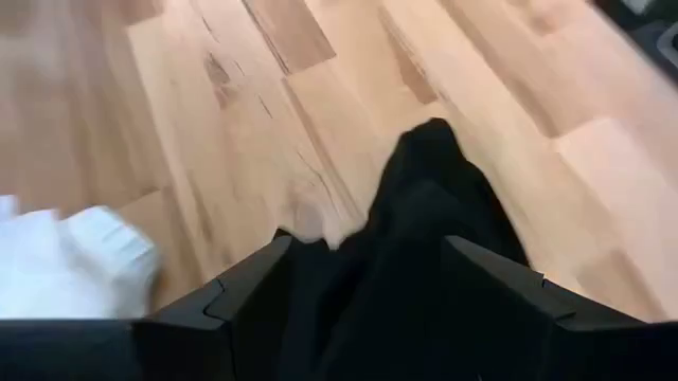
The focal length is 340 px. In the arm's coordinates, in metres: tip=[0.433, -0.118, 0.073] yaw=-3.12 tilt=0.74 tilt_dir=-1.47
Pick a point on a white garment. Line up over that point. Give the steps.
White garment: pixel (78, 260)
Spot straight below the gripper: (373, 287)
Error right in the picture ~ -0.140 m
Error up in the picture ~ 0.009 m
Picture right, in the arm's axes = (cos(yaw), sin(yaw)) = (cos(-3.12), sin(-3.12)) = (-1.000, -0.022)
Picture up, in the arm's axes = (-sin(yaw), cos(yaw)) = (0.022, -1.000)
Move = error right * picture right + error up * picture up = -0.140 * (-1.000, -0.022) + 0.009 * (0.022, -1.000) = (0.140, -0.006) m
Goal = tip + move = (0.433, -0.118) + (0.140, -0.006) = (0.573, -0.124) m
Distance to move = sqrt(0.140**2 + (-0.006)**2) = 0.140 m
Already lined up (within 0.02 m)? 0.140 >= 0.02, so no
